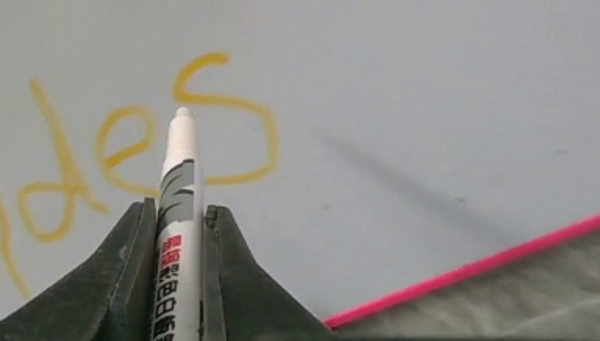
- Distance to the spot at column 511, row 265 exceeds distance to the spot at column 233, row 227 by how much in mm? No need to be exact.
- Approximately 194 mm.
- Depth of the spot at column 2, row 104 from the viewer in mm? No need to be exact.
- Approximately 230 mm.
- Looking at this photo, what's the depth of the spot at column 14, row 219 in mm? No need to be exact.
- Approximately 253 mm.
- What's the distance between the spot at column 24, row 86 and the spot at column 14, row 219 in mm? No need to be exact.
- Approximately 57 mm.
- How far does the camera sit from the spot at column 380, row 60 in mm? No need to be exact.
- Approximately 246 mm.
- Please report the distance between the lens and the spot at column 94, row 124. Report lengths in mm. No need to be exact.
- Approximately 240 mm.
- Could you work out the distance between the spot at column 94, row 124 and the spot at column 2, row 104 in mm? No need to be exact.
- Approximately 34 mm.
